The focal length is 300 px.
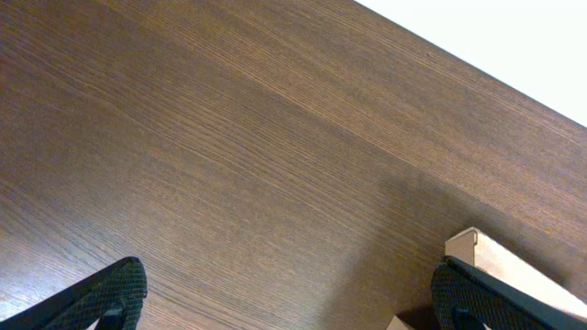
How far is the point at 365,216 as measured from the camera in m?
0.36

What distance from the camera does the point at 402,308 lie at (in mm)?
358

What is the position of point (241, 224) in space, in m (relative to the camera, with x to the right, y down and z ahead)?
(-0.062, 0.068, 0.348)

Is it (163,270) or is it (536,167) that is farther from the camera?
(536,167)

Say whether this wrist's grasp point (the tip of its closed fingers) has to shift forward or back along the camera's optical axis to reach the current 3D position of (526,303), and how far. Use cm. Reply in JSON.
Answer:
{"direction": "back", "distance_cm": 3.2}

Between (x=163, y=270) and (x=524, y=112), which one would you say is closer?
(x=163, y=270)

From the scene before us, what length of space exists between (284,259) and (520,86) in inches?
14.66

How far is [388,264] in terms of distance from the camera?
0.36m

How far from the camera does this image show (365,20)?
0.37 m

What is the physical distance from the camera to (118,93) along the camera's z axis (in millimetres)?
343

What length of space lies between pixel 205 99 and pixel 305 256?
0.22 metres

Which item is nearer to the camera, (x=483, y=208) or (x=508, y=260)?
(x=508, y=260)

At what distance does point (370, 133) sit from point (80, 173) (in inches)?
13.42

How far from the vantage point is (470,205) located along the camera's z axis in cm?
37.1

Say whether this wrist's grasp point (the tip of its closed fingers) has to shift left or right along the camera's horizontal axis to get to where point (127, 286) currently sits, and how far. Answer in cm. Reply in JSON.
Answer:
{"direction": "left", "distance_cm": 4.7}

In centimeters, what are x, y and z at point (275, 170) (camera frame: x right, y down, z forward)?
(-2.3, 0.6, 35.3)

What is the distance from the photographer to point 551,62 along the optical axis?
15.11 inches

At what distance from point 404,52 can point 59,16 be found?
1.357 ft

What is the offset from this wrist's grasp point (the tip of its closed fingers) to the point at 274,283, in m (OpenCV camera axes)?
(-0.023, 0.104, 0.252)

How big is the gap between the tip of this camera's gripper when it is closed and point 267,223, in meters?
0.26

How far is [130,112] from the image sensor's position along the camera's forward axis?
34.3 centimetres

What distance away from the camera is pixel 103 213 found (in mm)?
336

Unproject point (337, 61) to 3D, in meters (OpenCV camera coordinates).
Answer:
(0.052, -0.128, 0.365)

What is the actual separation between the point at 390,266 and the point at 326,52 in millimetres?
271

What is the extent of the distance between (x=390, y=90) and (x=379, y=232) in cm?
17.5
